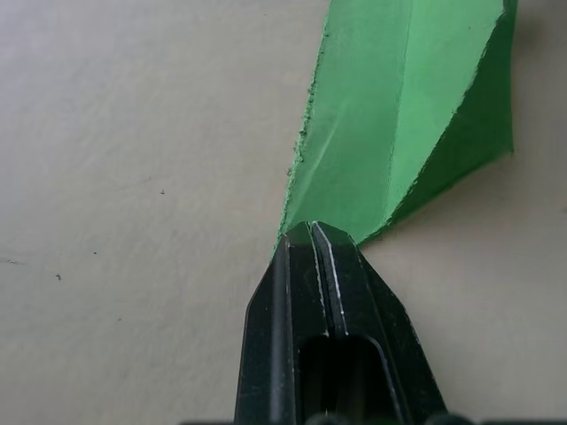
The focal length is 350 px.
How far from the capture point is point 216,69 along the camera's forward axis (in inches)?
4.87

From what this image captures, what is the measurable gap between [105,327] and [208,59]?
9.4 cm

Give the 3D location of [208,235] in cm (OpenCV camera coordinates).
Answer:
(-2.2, 0.7, 10.3)

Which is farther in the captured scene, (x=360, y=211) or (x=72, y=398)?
(x=360, y=211)

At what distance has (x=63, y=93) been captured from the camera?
0.118 meters

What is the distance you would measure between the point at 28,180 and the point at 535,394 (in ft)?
0.512

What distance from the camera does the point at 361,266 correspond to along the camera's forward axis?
70mm

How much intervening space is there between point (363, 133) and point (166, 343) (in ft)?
0.285

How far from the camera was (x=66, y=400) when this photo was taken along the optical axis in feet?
0.274

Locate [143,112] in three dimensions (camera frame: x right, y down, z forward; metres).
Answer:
(-0.046, -0.033, 0.116)

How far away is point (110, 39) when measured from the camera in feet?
0.421

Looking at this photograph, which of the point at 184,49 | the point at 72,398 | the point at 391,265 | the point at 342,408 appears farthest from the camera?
the point at 184,49

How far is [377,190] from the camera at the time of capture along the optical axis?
0.358 ft

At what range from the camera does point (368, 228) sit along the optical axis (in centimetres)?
10.5

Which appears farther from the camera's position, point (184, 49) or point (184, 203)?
point (184, 49)

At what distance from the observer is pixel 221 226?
4.11 inches

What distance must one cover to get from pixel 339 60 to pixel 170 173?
0.072 metres

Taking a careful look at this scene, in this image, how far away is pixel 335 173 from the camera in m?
0.110

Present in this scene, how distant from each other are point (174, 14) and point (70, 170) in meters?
0.073

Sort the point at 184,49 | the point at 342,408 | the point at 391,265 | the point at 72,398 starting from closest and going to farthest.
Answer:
the point at 342,408
the point at 72,398
the point at 391,265
the point at 184,49

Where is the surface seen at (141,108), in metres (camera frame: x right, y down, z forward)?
(-0.048, -0.034, 0.116)

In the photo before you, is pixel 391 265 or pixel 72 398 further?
pixel 391 265
